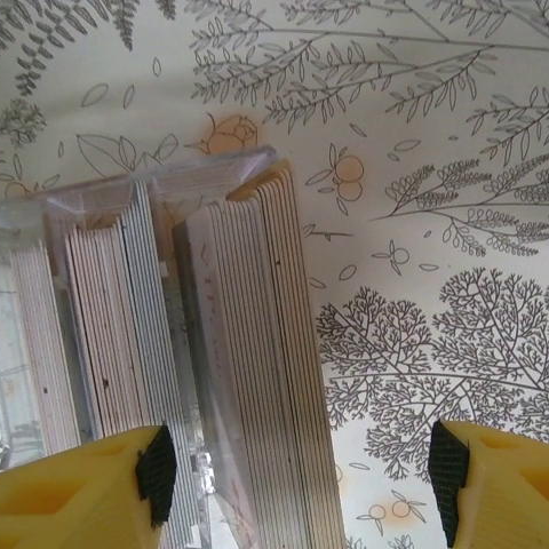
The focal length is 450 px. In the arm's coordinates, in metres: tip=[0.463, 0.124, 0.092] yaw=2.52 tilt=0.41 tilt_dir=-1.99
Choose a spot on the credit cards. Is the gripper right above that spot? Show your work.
Credit cards: pixel (260, 366)
Going straight down, the gripper lands at: (304, 438)
Offset right in the picture ~ -0.009 m
Offset up in the picture ~ 0.017 m
Picture right, in the arm's axes = (cos(yaw), sin(yaw)) = (cos(2.52), sin(2.52)) = (-0.813, 0.582)
Picture up, in the arm's axes = (-sin(yaw), cos(yaw)) = (-0.582, -0.813)
Move = offset right * picture right + offset up * picture up = -0.009 * (-0.813, 0.582) + 0.017 * (-0.582, -0.813) = (-0.003, -0.019) m
Target = tip + move = (0.463, 0.124) + (-0.003, -0.019) = (0.460, 0.105) m
Length of the move = sqrt((-0.003)**2 + (-0.019)**2) = 0.019 m
Lined up (within 0.02 m)? 0.019 < 0.02, so yes
